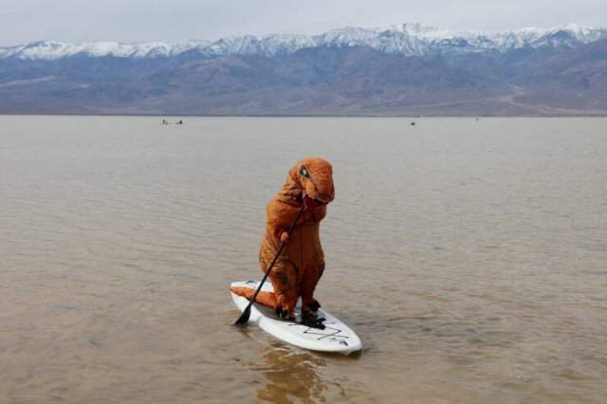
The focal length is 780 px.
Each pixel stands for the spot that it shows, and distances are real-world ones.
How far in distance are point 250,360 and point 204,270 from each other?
13.6 feet

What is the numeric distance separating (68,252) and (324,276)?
448cm

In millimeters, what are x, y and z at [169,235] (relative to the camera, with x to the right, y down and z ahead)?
(-2547, 639, 14742)

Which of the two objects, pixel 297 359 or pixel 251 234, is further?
pixel 251 234

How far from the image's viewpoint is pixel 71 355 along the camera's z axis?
7859 millimetres

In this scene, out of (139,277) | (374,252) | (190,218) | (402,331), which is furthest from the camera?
(190,218)

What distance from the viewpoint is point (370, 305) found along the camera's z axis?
32.3 feet

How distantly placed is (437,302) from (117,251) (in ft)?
18.9

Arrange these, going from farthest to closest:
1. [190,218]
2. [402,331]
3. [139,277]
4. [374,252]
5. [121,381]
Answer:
[190,218] → [374,252] → [139,277] → [402,331] → [121,381]

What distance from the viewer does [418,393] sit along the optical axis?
7008 millimetres

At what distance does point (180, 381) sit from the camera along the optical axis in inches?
285

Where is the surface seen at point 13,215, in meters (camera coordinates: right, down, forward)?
(-6.46, 0.31, 17.31)

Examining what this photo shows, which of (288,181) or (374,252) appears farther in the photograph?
(374,252)

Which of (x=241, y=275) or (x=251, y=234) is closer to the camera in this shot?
(x=241, y=275)

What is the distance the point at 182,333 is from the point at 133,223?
791 cm

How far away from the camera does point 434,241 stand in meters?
14.4

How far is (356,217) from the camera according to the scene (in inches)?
691

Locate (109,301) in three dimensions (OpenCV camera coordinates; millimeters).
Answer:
(-2477, 1266, 9922)

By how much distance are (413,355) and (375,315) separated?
1480 mm

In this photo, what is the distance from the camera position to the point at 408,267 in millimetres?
12078

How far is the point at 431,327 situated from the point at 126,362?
3430 mm

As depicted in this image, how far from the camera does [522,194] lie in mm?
22484

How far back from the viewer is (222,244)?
14.0m
